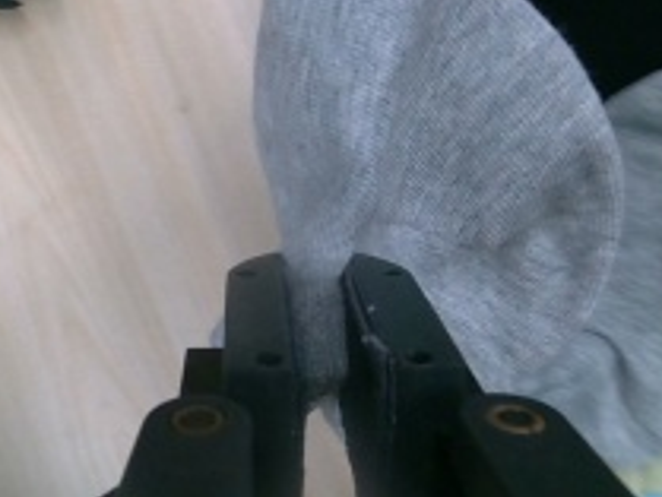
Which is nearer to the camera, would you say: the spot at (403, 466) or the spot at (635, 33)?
The spot at (403, 466).

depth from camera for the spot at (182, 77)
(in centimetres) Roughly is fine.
27 centimetres.

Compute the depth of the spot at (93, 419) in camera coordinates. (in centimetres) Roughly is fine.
27 centimetres.

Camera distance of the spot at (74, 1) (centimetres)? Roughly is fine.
27 centimetres.

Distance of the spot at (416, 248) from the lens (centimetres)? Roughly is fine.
15 centimetres.

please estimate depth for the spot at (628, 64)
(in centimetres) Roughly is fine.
26 centimetres.

